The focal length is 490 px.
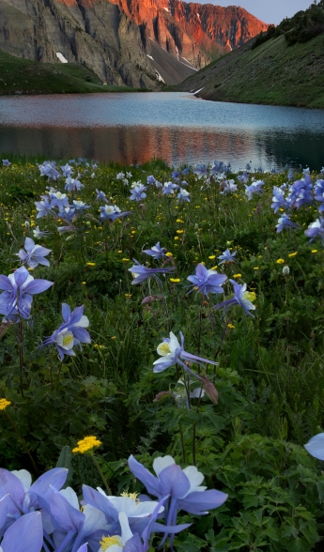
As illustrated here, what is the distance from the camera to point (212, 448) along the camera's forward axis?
194 centimetres

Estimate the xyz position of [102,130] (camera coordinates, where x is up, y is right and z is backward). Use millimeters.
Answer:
(8132, -3401, -28706)

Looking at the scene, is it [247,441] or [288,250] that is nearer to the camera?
[247,441]

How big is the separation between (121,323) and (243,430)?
5.52 feet

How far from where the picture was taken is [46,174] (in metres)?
8.30

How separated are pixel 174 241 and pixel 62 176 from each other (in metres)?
3.71

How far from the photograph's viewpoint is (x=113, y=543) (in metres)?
0.84

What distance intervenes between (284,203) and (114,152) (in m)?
15.2

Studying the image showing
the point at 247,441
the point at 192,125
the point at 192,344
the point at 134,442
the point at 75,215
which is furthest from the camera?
the point at 192,125

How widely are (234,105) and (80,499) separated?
203 feet

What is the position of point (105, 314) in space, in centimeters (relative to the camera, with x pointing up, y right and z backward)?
(-32, -47, -404)

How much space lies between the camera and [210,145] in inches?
857

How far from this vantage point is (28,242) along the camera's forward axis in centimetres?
285

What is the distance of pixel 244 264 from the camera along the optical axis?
4.75 m

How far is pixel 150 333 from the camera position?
3619 millimetres

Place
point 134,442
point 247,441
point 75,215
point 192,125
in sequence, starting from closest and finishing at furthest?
point 247,441 < point 134,442 < point 75,215 < point 192,125

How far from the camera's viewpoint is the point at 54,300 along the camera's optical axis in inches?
172

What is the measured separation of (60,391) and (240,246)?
12.7 ft

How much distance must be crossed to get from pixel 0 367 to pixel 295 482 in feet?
5.88

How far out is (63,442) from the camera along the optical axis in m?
2.12

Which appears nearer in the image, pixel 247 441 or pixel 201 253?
pixel 247 441

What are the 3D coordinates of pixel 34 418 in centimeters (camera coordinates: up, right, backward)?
(-66, -59, -220)

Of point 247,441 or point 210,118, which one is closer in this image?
point 247,441
